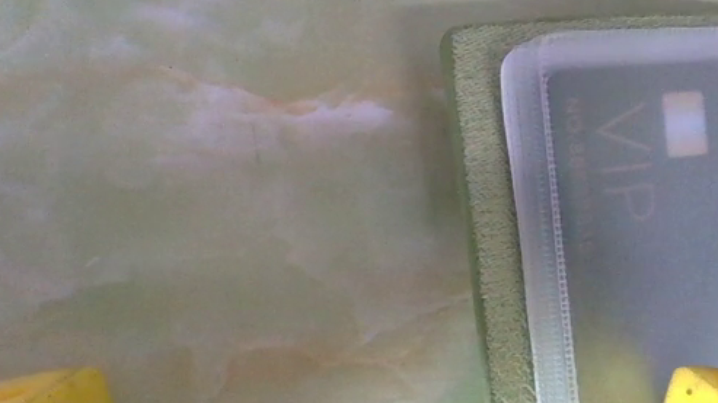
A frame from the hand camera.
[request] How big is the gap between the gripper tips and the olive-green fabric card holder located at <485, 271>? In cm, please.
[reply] 2.3 centimetres
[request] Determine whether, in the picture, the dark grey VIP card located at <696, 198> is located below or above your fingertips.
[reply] above
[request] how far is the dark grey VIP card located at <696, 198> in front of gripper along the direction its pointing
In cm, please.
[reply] 1.9 centimetres
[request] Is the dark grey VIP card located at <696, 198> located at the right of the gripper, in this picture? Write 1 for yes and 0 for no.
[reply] 1
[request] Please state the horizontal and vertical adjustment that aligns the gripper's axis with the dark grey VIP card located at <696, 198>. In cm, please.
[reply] 5.6 centimetres right, 2.0 centimetres up
